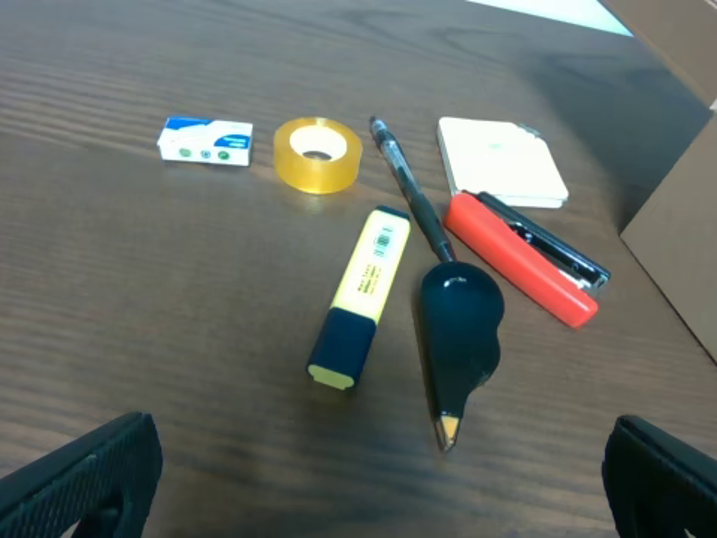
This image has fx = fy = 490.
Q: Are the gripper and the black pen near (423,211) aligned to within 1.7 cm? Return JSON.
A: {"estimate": false}
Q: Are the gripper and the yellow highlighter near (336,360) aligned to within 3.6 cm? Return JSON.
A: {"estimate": false}
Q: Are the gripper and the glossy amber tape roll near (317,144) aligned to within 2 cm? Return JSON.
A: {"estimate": false}
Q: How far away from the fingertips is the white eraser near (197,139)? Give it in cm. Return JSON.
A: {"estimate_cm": 25.2}
